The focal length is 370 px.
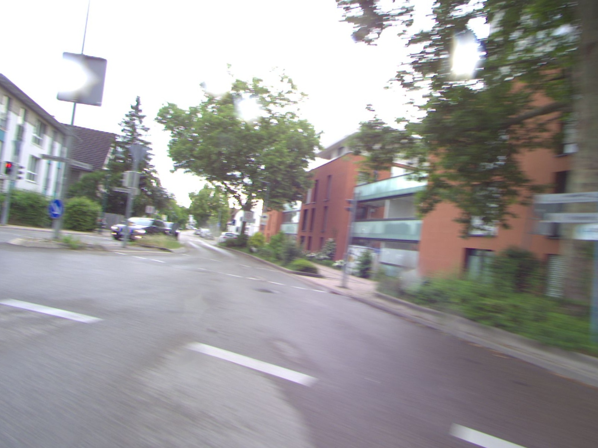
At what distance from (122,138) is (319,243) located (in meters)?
28.2

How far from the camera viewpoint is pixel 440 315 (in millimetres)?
7414

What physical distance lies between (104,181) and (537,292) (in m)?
47.7

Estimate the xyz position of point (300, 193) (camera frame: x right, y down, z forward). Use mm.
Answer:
(202, -2647, 33599)

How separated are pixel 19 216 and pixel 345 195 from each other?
70.0 ft

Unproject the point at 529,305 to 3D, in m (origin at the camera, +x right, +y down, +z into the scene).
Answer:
(4.17, 1.43, 6.37)

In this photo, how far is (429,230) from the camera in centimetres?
1926

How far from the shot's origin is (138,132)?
153ft

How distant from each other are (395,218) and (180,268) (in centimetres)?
1748

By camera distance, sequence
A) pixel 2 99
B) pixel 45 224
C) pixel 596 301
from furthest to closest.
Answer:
pixel 2 99 > pixel 45 224 > pixel 596 301

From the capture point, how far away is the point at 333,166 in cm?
3427

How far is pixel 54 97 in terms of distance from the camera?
12.3 meters

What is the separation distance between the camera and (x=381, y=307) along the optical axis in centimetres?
858

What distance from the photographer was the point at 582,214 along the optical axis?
5.92m

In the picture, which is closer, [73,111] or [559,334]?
[559,334]

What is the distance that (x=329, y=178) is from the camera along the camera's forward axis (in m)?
35.4

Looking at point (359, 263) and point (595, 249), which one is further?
point (359, 263)

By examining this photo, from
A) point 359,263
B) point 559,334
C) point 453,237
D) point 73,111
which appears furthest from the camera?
point 359,263

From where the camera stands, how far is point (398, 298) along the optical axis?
8.81m

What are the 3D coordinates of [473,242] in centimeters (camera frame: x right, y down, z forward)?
(788, 78, 1609)

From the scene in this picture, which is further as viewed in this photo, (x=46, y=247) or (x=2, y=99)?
(x=2, y=99)

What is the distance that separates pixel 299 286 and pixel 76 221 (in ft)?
63.5

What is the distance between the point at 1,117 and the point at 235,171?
16.5 metres
